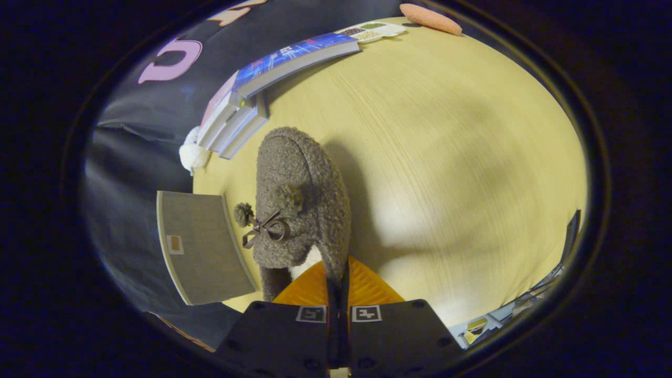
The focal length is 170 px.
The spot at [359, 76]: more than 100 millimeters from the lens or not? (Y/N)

Y

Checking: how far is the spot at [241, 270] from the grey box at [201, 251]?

roughly 95 millimeters

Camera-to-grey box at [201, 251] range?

roughly 229 millimeters

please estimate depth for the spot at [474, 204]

roughly 132 millimeters

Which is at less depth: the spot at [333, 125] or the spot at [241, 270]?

the spot at [333, 125]

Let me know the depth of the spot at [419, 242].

roughly 157 millimeters

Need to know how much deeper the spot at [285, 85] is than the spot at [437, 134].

roughly 140 millimeters

